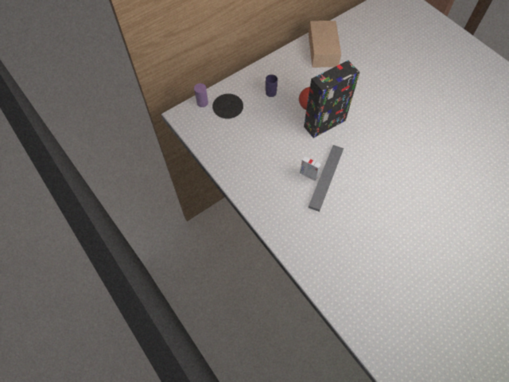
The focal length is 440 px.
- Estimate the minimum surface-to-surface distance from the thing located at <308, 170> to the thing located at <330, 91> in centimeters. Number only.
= 10.5
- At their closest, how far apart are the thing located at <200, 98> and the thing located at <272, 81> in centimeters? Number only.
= 16.7
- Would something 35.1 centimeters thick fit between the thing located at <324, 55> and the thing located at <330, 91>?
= no
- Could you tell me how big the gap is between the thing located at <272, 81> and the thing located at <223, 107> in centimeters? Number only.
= 7.3
